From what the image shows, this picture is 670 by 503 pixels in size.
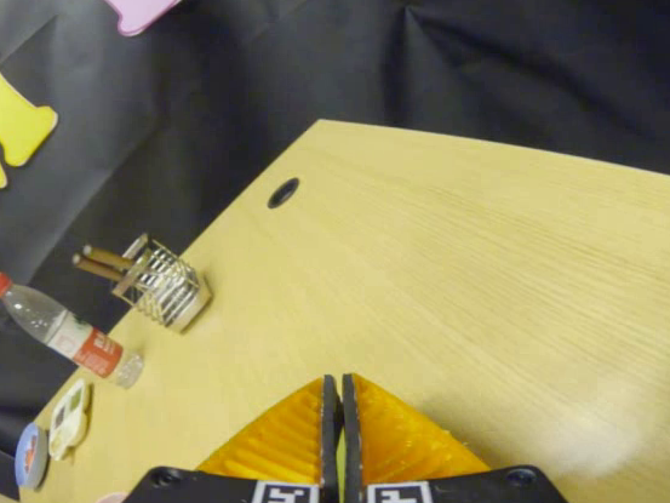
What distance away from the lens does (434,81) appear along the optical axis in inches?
32.08

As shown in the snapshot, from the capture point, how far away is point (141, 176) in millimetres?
709

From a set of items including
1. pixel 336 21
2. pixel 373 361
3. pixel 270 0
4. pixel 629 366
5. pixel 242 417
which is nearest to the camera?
pixel 629 366

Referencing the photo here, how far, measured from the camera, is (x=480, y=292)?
0.727ft

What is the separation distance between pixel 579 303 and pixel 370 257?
18.3cm

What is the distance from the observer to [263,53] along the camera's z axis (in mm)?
692

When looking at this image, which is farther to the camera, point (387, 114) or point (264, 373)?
point (387, 114)

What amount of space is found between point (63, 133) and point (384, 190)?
672 millimetres

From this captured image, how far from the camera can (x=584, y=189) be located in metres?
0.213

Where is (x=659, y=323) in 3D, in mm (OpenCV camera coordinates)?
(145, 44, 128)

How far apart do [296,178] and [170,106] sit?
0.342 m

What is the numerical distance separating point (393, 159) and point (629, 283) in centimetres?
31.9

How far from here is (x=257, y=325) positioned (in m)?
0.362

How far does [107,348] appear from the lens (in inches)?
16.89

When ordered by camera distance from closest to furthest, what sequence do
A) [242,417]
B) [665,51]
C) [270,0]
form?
[242,417] < [665,51] < [270,0]

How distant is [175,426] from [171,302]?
6.94 inches

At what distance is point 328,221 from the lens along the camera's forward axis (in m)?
0.420

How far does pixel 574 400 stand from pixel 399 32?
2.941ft

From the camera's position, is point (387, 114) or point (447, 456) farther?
point (387, 114)

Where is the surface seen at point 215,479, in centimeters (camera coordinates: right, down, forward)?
(-2.9, 6.3, 7.4)

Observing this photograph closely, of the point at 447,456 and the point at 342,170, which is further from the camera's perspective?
the point at 342,170

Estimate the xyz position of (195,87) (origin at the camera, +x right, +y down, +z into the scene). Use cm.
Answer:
(-28.6, -36.4, 68.1)

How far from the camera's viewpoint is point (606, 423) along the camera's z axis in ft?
0.385
